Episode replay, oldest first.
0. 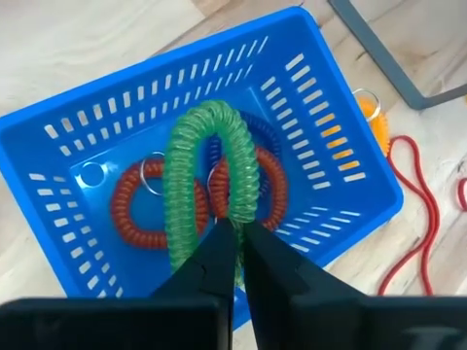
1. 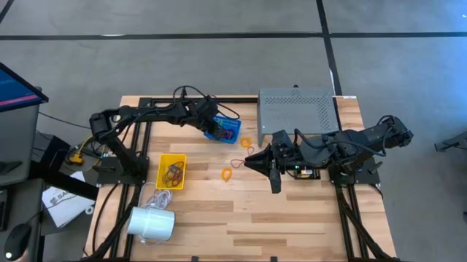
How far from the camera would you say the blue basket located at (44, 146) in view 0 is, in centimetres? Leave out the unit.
13.0
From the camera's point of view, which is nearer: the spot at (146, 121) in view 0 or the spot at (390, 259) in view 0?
spot at (146, 121) in view 0
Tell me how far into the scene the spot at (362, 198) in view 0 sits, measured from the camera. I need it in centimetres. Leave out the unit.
17.2
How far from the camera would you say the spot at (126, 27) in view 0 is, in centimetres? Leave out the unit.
18.4
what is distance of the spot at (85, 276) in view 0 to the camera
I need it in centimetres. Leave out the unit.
12.0
